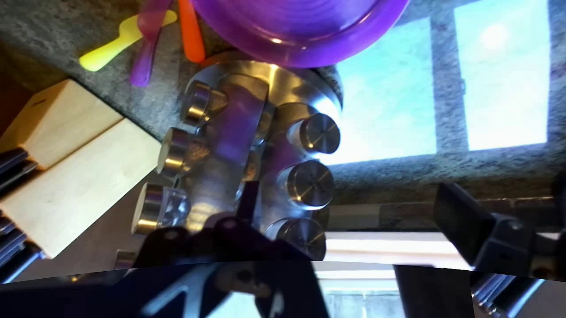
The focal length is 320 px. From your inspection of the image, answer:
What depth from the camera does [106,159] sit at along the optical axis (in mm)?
478

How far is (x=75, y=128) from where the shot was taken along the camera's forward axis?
0.448 meters

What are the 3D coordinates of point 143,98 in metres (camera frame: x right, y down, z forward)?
(-0.204, -0.088, 0.465)

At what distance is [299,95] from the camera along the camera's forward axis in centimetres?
35.3

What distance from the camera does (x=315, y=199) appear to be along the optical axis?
0.989 ft

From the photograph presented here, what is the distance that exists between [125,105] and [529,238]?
511 millimetres

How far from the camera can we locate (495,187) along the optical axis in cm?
47.3

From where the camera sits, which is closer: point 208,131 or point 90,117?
point 208,131

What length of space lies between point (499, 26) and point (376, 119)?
156mm

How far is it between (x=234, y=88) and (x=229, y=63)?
0.030m

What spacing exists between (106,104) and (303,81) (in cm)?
32.8

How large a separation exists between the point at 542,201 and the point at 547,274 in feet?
1.467

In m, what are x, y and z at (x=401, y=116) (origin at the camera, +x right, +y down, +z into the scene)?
(0.135, -0.051, 0.381)

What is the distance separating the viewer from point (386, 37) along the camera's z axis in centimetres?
29.7

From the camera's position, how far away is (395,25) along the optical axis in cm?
28.4

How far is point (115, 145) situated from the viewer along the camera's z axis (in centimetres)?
49.4

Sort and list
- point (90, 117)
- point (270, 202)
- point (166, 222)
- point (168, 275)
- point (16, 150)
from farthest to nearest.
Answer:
point (90, 117), point (16, 150), point (270, 202), point (166, 222), point (168, 275)

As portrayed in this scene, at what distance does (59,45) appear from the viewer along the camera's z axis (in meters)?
0.405

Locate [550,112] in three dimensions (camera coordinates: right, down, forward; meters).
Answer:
(0.272, -0.049, 0.334)

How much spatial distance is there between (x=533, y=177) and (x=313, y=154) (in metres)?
0.322

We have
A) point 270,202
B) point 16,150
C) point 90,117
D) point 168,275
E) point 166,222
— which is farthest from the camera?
point 90,117

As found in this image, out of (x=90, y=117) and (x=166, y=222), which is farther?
(x=90, y=117)

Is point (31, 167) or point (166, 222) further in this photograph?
point (31, 167)
